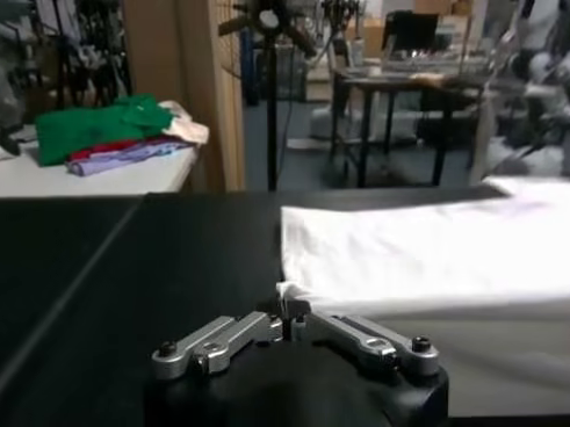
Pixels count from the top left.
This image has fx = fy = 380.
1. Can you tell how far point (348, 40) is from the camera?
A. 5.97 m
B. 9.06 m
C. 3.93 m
C. 3.93 m
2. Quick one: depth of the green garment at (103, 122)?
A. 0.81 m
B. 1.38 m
A. 0.81 m
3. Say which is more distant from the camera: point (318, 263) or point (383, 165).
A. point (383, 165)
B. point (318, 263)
A. point (383, 165)
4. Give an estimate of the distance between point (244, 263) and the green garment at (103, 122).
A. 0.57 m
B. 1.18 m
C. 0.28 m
A. 0.57 m
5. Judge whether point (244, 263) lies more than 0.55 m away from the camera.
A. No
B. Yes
A. No
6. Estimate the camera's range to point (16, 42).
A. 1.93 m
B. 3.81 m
B. 3.81 m
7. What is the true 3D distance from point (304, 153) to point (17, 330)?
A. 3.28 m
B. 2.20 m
A. 3.28 m
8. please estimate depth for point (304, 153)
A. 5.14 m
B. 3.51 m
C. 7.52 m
B. 3.51 m
